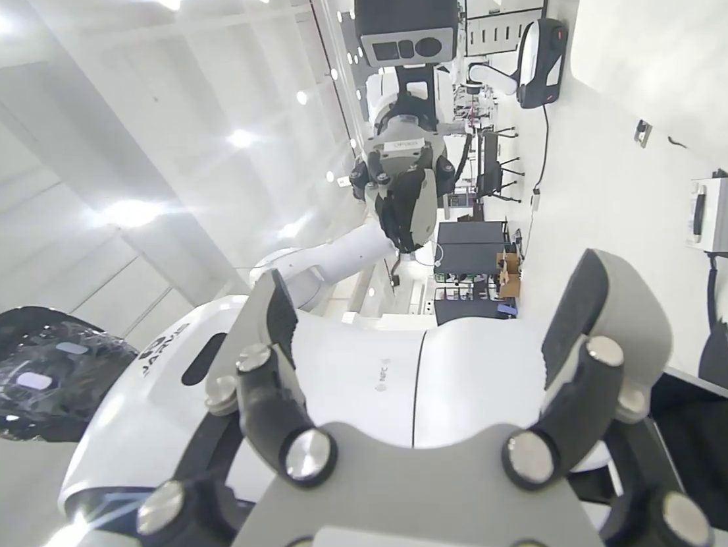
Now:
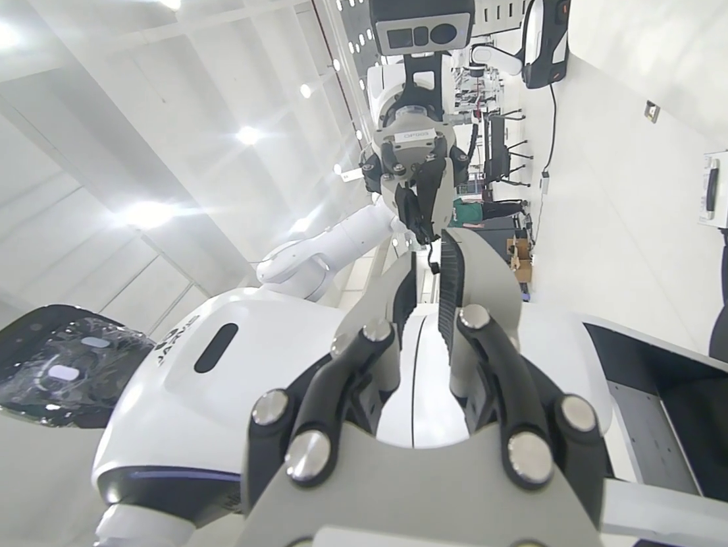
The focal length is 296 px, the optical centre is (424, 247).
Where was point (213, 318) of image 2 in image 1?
[204, 327]
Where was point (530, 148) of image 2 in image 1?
[521, 165]
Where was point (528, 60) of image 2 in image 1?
[523, 81]
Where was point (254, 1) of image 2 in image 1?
[255, 7]
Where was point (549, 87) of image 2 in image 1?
[542, 108]
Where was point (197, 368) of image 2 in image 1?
[185, 380]
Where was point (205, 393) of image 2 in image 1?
[191, 408]
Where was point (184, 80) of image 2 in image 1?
[179, 80]
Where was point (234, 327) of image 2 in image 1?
[224, 336]
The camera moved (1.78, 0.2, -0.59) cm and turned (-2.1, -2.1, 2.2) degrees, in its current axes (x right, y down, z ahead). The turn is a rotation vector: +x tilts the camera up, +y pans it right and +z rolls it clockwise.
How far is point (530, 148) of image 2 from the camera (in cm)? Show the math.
Match in image 1: (521, 165)
Lens distortion: small
Corrected for the turn = (521, 165) rotated by (2.1, 2.1, -2.2) degrees = (531, 148)
Disparity in x = 531 − 530 = 1 px, too small to triangulate
Depth by eye ≈ 413.3 cm
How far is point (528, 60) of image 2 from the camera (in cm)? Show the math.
Match in image 1: (523, 81)
Lens distortion: small
Corrected for the turn = (523, 81) rotated by (2.1, 2.1, -2.2) degrees = (531, 60)
Disparity in x = 531 − 528 = 3 px, too small to triangulate
Depth by eye ≈ 266.8 cm
